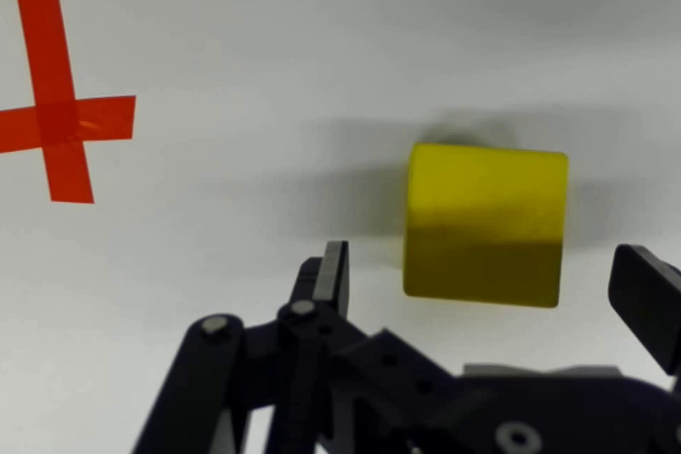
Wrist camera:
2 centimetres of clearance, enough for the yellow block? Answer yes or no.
no
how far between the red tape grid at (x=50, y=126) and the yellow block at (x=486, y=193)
approximately 18.7 centimetres
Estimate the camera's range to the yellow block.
approximately 15.4 centimetres
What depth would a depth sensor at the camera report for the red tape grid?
approximately 20.8 centimetres
